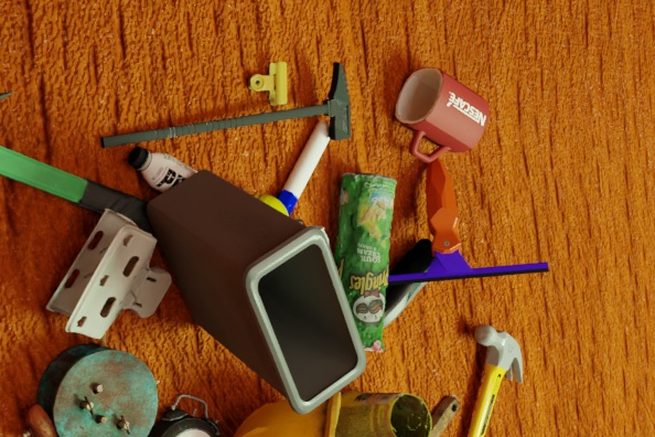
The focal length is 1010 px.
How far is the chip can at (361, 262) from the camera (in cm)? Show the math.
Edge pixels: (379, 175), (365, 350)
True size parallel to the image plane ≈ 22.2 cm
Apparent size = √((379 - 365)² + (350 - 175)²) = 176 px
Distance from the camera = focal length · true size / apparent size = 1010 · 22.2 / 176 = 127.4 cm
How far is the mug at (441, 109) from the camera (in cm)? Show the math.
Edge pixels: (393, 114), (488, 113)
True size parallel to the image plane ≈ 12.6 cm
Apparent size = √((488 - 393)² + (114 - 113)²) = 95 px
Distance from the camera = focal length · true size / apparent size = 1010 · 12.6 / 95 = 134.0 cm
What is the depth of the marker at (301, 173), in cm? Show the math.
Edge pixels: (327, 123), (284, 206)
True size parallel to the image plane ≈ 11.5 cm
Apparent size = √((327 - 284)² + (206 - 123)²) = 93 px
Distance from the camera = focal length · true size / apparent size = 1010 · 11.5 / 93 = 124.9 cm
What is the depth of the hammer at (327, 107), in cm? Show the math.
Edge pixels: (101, 139), (350, 131)
True size parallel to the image plane ≈ 28.9 cm
Apparent size = √((350 - 101)² + (139 - 131)²) = 249 px
Distance from the camera = focal length · true size / apparent size = 1010 · 28.9 / 249 = 117.2 cm
